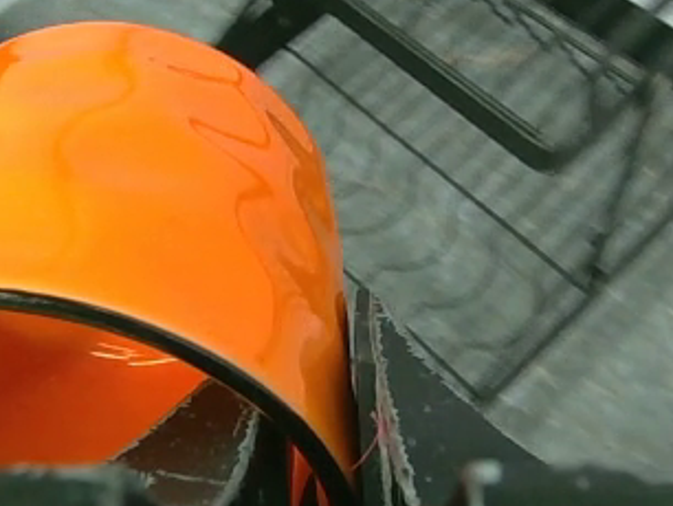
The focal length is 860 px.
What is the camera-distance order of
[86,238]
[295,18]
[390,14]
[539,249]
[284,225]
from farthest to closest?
[390,14]
[295,18]
[539,249]
[284,225]
[86,238]

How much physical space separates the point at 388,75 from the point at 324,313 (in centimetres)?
52.5

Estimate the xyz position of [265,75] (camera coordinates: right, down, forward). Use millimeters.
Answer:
(-53, -132, 632)

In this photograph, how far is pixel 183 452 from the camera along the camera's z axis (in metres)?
0.082

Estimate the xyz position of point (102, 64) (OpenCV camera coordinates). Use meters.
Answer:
(-0.036, -0.029, 0.129)

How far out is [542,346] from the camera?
515mm

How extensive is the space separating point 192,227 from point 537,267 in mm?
459

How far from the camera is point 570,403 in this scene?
0.501 meters

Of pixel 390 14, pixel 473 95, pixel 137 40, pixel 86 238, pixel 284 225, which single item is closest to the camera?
pixel 86 238

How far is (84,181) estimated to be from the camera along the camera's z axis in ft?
0.330

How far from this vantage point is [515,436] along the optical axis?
1.633 ft

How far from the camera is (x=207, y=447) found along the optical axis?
0.274ft

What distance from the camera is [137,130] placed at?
11.5 cm

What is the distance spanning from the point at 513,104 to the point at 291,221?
0.497 meters

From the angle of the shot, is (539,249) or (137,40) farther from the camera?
(539,249)

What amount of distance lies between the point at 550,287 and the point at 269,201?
17.29 inches

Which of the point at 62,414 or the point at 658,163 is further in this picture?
the point at 658,163

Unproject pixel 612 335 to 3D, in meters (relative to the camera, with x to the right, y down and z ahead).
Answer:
(0.164, 0.049, 0.514)

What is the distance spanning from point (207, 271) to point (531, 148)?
22.1 centimetres

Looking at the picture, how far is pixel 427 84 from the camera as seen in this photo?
0.322 m

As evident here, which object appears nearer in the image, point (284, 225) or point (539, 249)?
point (284, 225)

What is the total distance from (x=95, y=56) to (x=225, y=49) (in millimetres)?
458

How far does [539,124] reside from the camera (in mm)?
578
